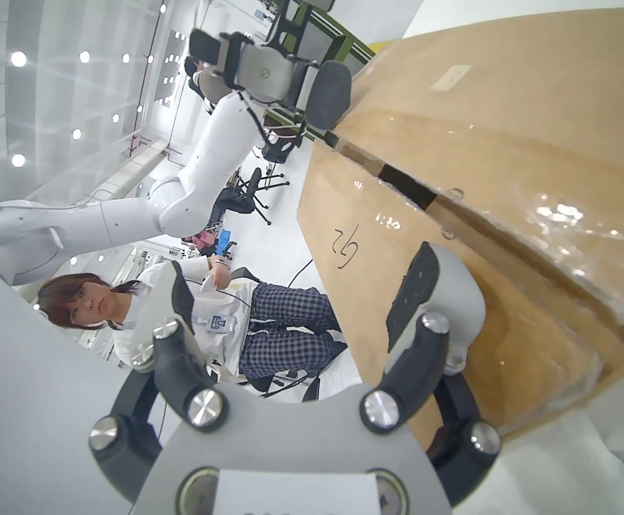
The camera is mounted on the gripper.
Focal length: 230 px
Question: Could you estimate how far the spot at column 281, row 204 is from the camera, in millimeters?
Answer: The camera is 2946 mm from the spot at column 281, row 204.

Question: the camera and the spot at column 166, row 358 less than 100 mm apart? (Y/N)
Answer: Y

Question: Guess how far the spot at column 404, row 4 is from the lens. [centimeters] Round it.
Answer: 177 cm or so.

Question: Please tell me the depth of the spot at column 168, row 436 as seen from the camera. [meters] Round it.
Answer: It's 0.30 m away.

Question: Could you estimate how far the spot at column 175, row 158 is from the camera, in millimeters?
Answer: That's 5656 mm.

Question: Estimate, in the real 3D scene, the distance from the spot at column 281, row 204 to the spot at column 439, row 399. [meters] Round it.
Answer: Just about 2.95 m.

